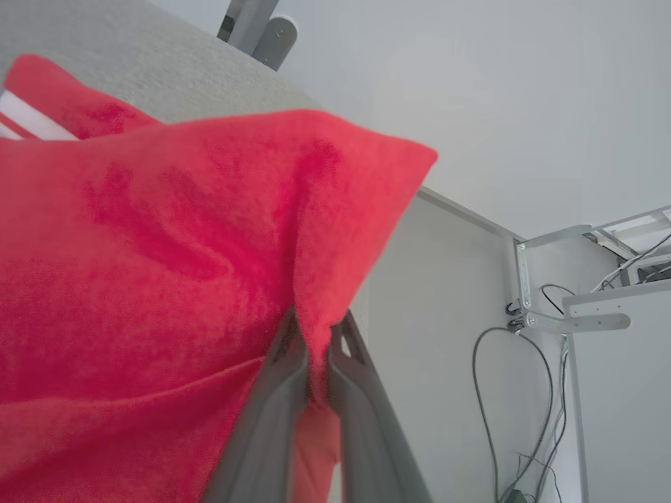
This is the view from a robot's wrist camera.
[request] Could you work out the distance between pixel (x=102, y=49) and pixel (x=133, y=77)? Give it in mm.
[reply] Just about 23 millimeters.
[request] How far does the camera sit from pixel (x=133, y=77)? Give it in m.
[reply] Around 0.207 meters.
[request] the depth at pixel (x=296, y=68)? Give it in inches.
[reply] Depth: 22.5 inches.
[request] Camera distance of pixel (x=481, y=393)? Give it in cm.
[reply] Around 79.4 centimeters.
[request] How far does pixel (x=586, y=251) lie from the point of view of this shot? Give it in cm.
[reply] Somewhere near 118.5 centimeters.
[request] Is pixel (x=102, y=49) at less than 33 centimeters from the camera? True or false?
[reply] true
